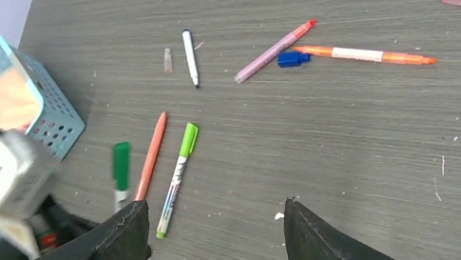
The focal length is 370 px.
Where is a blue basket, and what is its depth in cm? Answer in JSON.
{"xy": [57, 126], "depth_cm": 51.9}
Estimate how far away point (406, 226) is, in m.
0.319
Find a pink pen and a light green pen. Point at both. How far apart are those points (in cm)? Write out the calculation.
Pink pen: at (290, 38), depth ≈ 40.2 cm
Light green pen: at (190, 133), depth ≈ 44.4 cm
Gap across the image ≈ 14.9 cm
Depth gap = 44.4 - 40.2 = 4.2 cm
Straight-line distance = √(gap across the image² + depth gap²) = √(14.9² + 4.2²) = 15.5 cm
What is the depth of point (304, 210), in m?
0.126
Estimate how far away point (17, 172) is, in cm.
20.9
